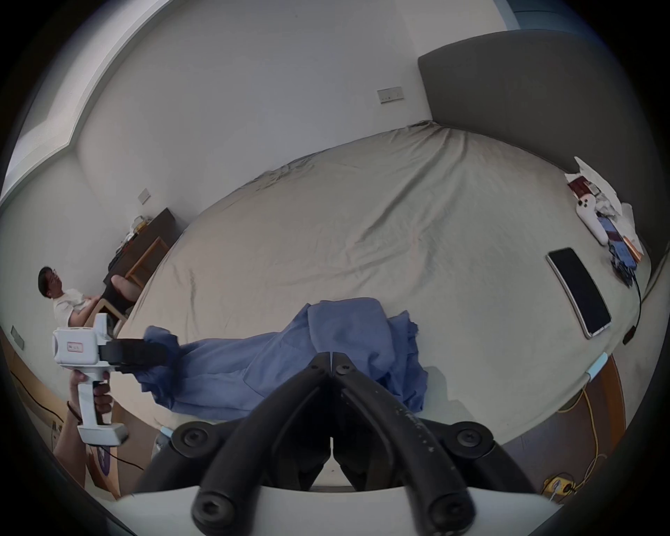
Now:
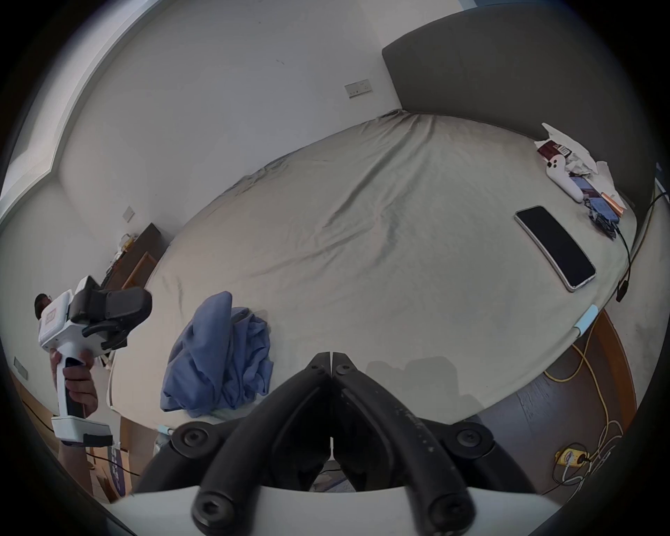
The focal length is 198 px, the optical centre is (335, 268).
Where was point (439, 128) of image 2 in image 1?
[472, 147]
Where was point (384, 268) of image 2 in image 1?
[421, 298]
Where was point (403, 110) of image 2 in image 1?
[434, 121]
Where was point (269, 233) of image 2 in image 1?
[295, 240]
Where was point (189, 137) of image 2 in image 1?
[214, 126]
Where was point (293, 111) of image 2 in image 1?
[323, 111]
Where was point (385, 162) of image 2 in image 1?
[419, 178]
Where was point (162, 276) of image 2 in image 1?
[174, 266]
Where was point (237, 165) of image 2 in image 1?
[260, 160]
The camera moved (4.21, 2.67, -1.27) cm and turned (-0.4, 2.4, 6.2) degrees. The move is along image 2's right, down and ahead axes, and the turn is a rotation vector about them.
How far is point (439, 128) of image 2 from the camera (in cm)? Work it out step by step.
Match in image 1: (472, 147)
Lens distortion: too large to triangulate
Depth ≈ 57.8 cm
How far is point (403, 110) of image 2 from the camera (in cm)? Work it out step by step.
Match in image 1: (434, 121)
Lens distortion: too large to triangulate
Depth ≈ 103.0 cm
